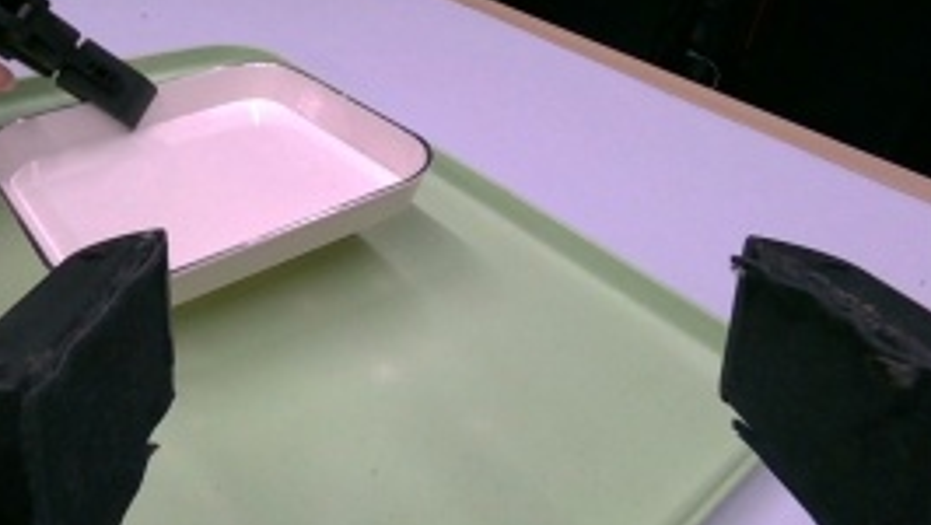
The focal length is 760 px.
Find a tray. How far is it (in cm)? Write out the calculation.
Position in the image: (257, 166)
Edges: (27, 229), (399, 130)
Span in pixels = sqrt((399 - 27)^2 + (229 - 130)^2) = 385 px
Actual span ≈ 16.1 cm
Depth = focal length * actual span / span in pixels = 760 * 16.1 / 385 = 31.8 cm
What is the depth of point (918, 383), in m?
0.067
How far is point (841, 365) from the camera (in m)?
0.076
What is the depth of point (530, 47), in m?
0.585
